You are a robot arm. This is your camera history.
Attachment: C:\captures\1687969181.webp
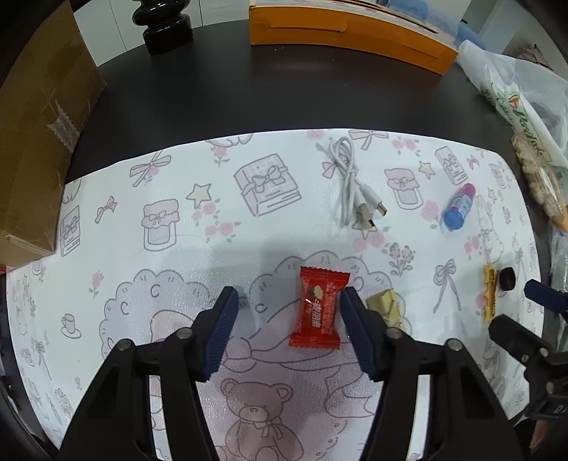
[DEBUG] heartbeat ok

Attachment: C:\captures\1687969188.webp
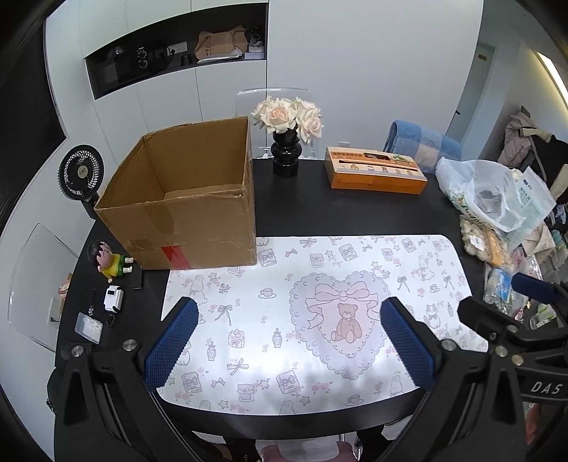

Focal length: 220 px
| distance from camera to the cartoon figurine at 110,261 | 39.3 centimetres. |
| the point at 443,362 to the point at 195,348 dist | 41.8 centimetres. |
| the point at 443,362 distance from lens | 5.8 centimetres. |
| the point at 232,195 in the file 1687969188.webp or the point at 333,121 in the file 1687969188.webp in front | The point at 232,195 in the file 1687969188.webp. |
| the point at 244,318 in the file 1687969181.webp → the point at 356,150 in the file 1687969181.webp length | 14.5 centimetres. |
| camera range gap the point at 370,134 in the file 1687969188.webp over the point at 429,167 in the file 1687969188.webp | 49.8 centimetres. |
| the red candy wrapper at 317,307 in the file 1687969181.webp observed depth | 10.9 centimetres. |
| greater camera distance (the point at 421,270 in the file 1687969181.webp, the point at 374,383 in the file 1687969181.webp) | The point at 421,270 in the file 1687969181.webp. |
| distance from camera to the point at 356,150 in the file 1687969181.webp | 15.8 centimetres. |
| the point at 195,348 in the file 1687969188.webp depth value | 35.5 centimetres. |
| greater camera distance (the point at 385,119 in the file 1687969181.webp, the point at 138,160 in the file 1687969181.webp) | The point at 385,119 in the file 1687969181.webp. |
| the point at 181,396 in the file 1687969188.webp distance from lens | 29.2 centimetres. |
